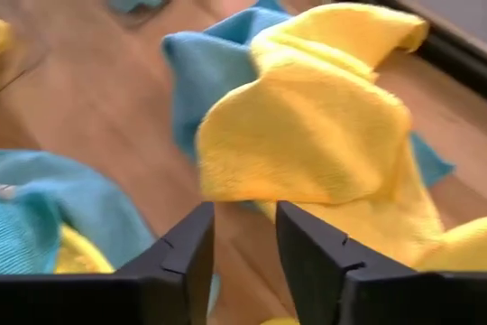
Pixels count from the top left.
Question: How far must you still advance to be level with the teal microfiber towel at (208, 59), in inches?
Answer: Approx. 5.6in.

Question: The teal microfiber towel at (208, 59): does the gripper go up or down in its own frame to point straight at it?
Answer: Move up.

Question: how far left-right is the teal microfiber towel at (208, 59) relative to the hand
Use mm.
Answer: 21mm to the left.

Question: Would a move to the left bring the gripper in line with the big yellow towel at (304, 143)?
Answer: no

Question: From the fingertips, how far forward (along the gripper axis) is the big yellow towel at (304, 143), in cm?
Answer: That'd be 8.7cm.

